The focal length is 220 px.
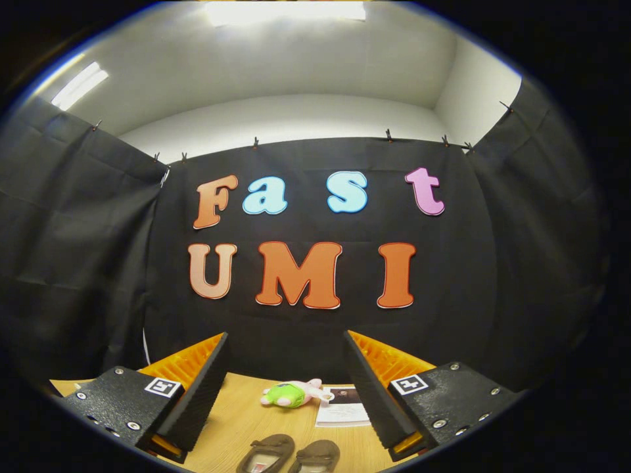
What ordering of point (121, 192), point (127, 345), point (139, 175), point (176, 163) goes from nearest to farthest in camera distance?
point (127, 345), point (121, 192), point (139, 175), point (176, 163)

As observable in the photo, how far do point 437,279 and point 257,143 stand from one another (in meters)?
1.389

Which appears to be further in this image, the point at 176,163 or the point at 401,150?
the point at 176,163

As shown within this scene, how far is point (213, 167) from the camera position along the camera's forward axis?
48.13 inches

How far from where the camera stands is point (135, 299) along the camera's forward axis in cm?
80.5

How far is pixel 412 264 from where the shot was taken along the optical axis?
88.0 centimetres

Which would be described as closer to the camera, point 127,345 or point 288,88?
point 127,345

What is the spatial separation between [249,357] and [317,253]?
62.6 cm

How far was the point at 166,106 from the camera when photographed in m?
1.845

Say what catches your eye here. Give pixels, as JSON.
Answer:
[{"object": "wooden table", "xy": [229, 414]}]

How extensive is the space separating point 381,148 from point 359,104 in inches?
58.98

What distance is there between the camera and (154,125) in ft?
6.895

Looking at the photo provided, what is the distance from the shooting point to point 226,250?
986 millimetres

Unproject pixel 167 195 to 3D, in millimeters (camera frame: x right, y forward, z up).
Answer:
(-967, 1167, 330)

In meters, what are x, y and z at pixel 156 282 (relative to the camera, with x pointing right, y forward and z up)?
(-0.870, 0.931, -0.291)

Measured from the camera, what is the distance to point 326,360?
76.7cm

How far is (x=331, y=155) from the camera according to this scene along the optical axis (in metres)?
1.132

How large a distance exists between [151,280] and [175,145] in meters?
1.873
